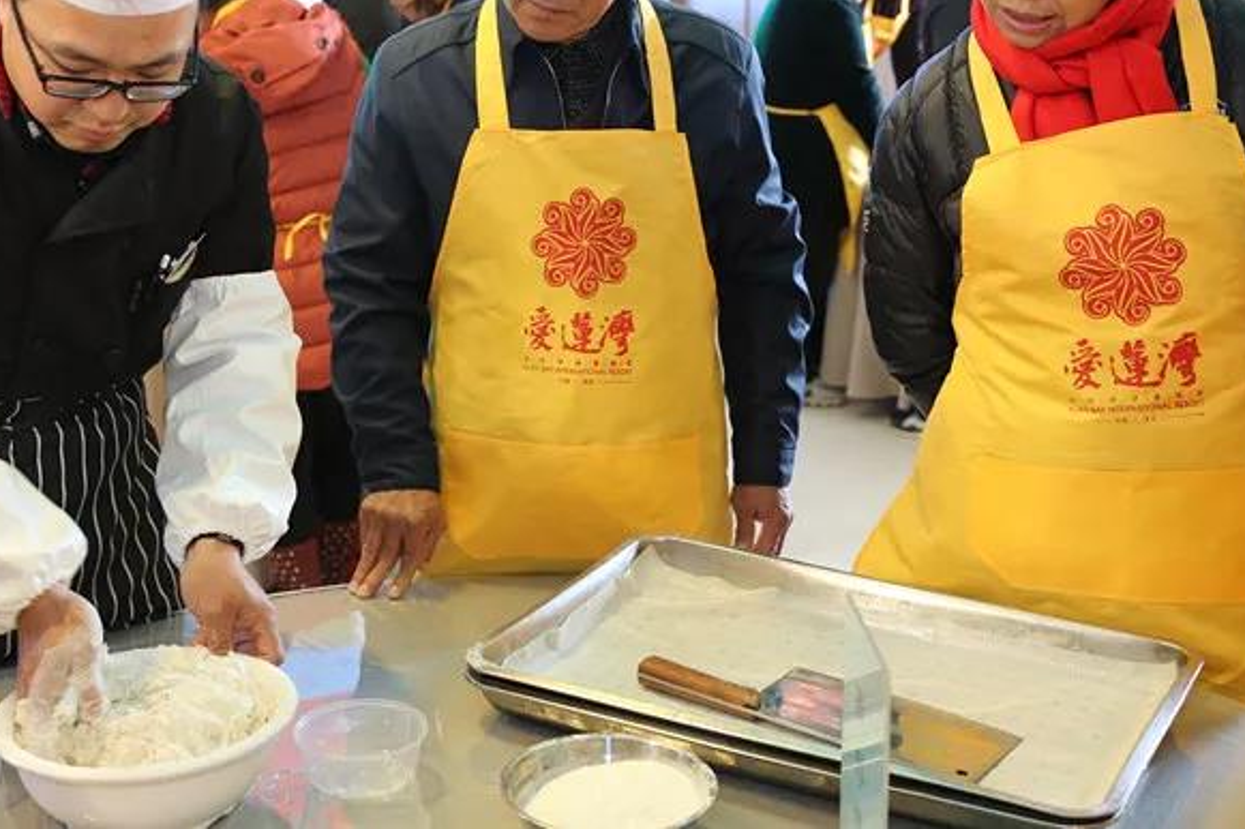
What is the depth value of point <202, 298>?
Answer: 260.4 centimeters.
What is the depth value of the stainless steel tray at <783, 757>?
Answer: 215.7 centimeters.
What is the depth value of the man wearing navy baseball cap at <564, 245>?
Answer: 278.6 centimeters.
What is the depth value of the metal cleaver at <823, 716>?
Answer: 219.7 centimeters.
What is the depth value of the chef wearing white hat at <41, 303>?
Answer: 249.1 centimeters.
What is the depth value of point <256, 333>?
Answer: 258.4 centimeters.
